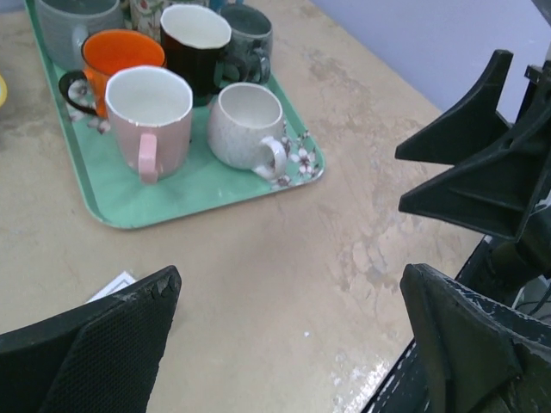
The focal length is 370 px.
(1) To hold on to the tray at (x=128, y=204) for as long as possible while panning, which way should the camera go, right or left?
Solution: left
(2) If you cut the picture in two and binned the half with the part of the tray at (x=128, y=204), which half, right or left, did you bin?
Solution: left
